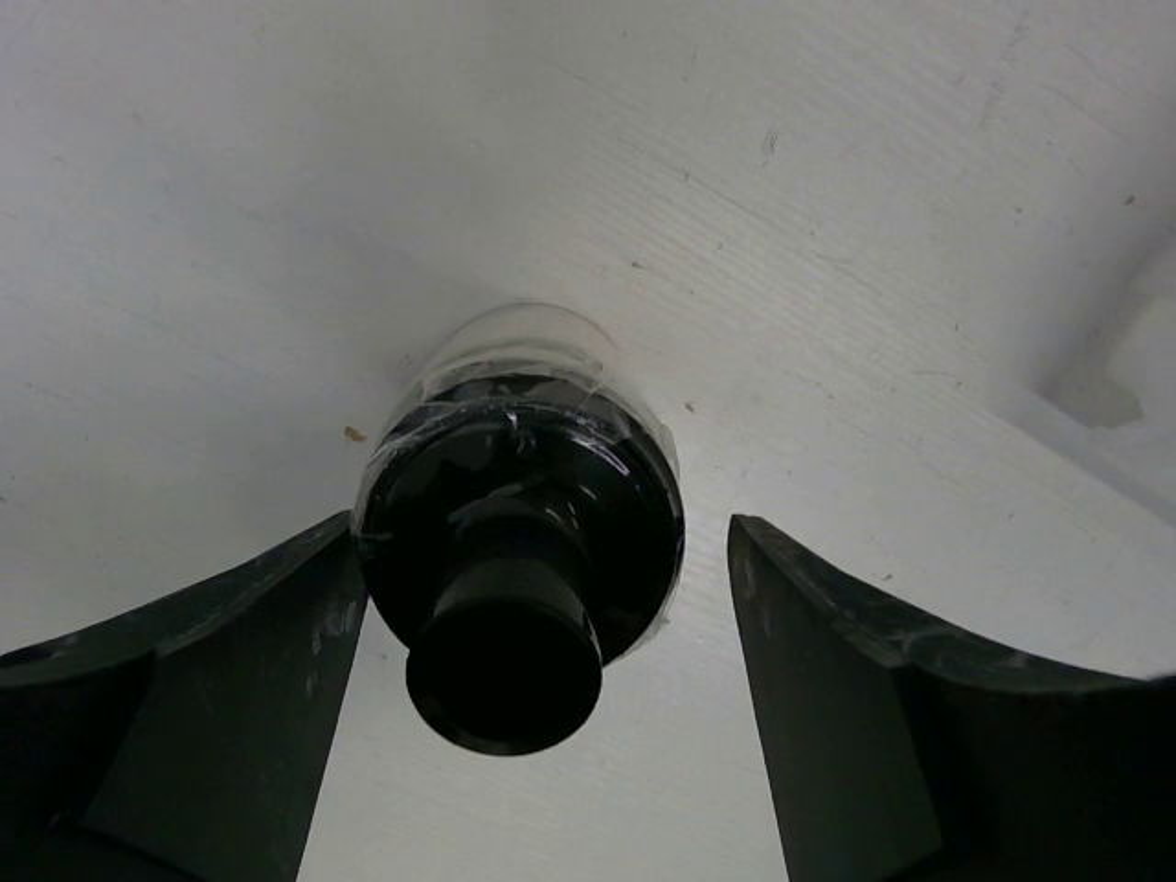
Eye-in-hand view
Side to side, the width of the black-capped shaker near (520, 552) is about 2.3 inches.
